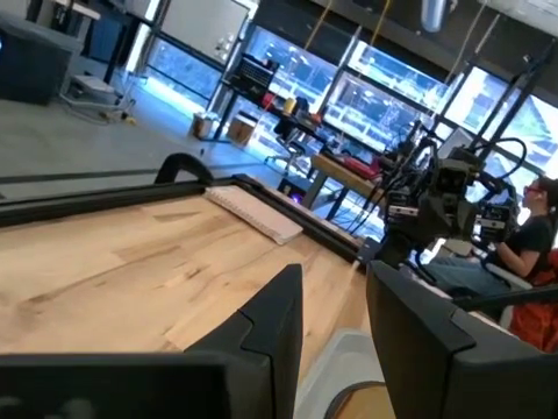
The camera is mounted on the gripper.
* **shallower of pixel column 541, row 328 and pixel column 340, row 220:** Pixel column 541, row 328
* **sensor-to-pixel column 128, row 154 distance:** 3.37 m
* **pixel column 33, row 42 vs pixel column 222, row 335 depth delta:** 3.11 m
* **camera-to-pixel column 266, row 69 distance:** 4.75 m
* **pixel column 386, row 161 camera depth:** 2.14 m
